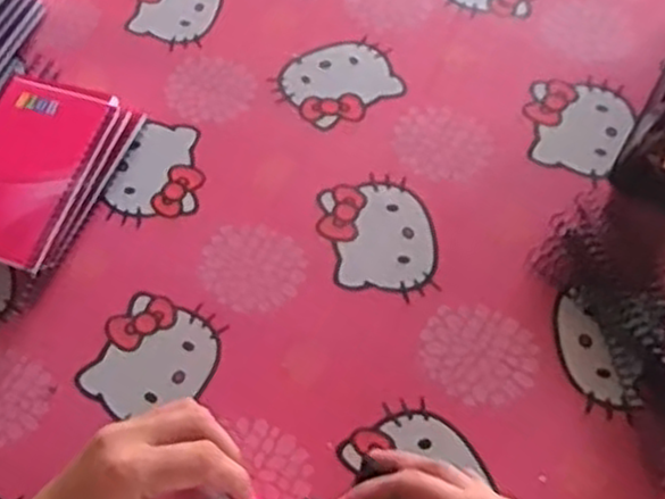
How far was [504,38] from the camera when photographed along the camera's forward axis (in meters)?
0.64

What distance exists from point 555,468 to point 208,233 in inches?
9.81

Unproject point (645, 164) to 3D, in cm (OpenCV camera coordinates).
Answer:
(19.0, -5.3, 53.9)

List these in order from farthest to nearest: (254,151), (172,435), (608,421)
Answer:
(254,151) → (608,421) → (172,435)

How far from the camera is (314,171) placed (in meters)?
0.57

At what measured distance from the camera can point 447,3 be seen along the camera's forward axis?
0.65 meters

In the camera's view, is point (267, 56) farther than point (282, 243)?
Yes

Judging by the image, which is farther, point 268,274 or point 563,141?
point 563,141

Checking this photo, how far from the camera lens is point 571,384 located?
508 millimetres

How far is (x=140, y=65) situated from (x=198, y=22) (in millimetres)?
61

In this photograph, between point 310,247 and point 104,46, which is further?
point 104,46

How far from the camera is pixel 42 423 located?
481 millimetres

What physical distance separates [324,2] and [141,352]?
0.32 m

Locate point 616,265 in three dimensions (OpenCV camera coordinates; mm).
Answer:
(171, 9, 535)

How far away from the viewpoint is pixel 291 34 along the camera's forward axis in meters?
0.63

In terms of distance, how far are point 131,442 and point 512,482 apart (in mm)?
216

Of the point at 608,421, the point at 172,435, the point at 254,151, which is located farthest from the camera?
the point at 254,151

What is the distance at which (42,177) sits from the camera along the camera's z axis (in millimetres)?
522

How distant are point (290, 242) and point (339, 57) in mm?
163

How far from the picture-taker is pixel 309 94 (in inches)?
23.82

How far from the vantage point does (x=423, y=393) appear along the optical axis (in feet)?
1.64

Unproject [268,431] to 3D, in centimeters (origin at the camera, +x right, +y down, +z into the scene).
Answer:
(-3.8, 10.5, 48.7)
